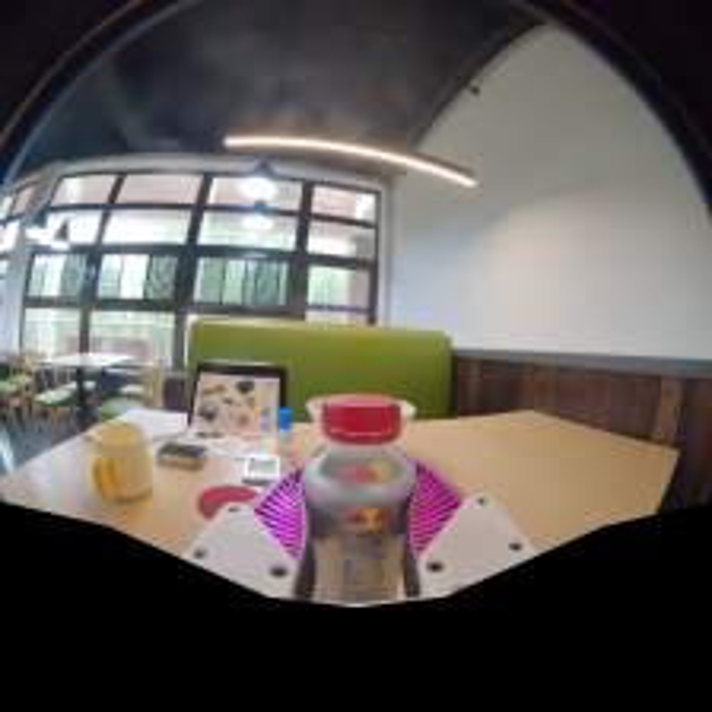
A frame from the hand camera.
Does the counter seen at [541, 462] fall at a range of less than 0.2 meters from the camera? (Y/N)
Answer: N
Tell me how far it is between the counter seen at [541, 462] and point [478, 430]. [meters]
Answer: 0.26 meters
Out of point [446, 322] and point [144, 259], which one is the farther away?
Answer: point [144, 259]
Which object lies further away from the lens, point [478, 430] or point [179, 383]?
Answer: point [179, 383]
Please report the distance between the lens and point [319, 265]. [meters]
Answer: 3.08 meters
